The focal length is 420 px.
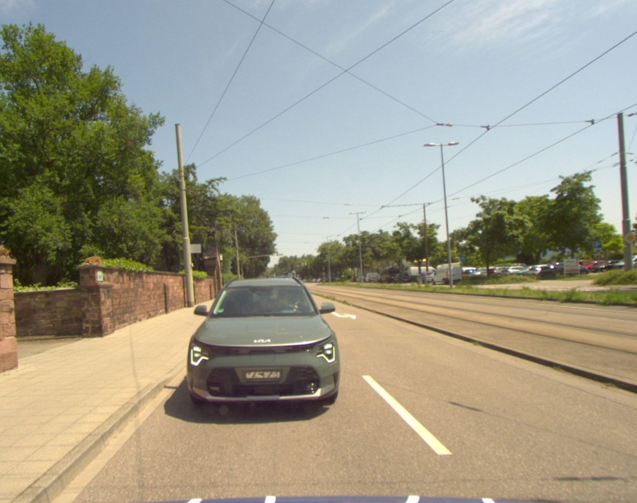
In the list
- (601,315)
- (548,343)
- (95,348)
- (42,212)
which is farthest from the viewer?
(42,212)

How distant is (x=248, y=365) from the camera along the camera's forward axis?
14.1 feet

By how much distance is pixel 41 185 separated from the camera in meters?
23.3

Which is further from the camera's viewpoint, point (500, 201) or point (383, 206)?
point (500, 201)

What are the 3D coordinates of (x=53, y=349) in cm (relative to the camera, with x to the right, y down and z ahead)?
(-701, 256, 1025)

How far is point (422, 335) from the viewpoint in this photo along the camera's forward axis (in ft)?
39.1

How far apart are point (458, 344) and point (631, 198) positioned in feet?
80.3

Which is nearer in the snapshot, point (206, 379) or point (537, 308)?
point (206, 379)

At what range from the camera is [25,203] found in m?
21.3

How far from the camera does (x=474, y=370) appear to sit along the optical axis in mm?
7558

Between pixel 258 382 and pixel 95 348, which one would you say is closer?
pixel 258 382

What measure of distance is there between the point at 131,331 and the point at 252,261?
6199cm

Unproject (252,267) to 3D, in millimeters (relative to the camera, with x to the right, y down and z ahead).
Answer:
(-12293, 3035, 75501)

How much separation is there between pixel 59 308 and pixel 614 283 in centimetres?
3032

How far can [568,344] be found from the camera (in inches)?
366

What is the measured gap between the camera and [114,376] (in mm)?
6992

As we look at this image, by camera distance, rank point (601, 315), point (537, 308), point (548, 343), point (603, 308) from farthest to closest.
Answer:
point (537, 308), point (603, 308), point (601, 315), point (548, 343)

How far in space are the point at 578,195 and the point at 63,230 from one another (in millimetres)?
43687

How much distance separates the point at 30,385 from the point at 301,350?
4.88m

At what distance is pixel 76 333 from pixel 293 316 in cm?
851

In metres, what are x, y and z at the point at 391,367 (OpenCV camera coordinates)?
(1.31, 2.16, 7.92)

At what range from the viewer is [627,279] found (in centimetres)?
2730

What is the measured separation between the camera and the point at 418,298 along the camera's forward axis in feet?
86.4
